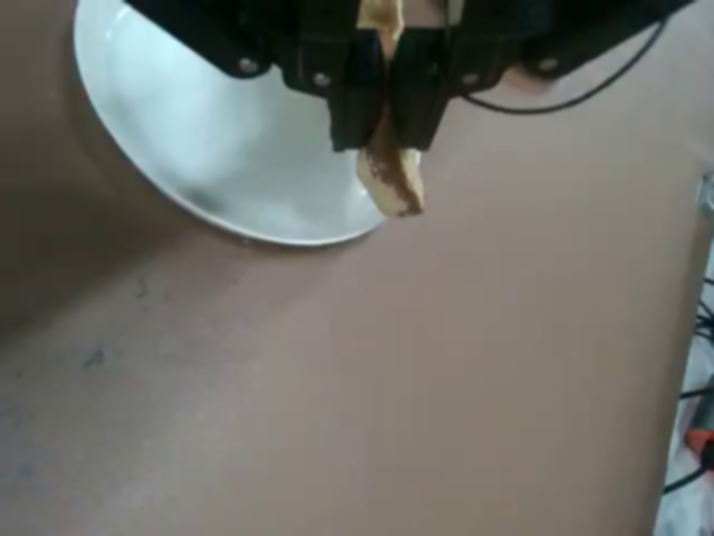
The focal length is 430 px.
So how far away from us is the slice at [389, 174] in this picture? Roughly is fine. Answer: 141 mm
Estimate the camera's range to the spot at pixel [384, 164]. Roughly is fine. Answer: 139 mm
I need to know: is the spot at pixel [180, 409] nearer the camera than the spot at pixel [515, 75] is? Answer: yes
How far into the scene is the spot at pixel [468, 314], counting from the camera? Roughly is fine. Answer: 271 mm
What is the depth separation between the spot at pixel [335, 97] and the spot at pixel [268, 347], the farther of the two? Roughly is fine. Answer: 88 mm
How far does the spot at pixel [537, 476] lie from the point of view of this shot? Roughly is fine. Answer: 258 mm
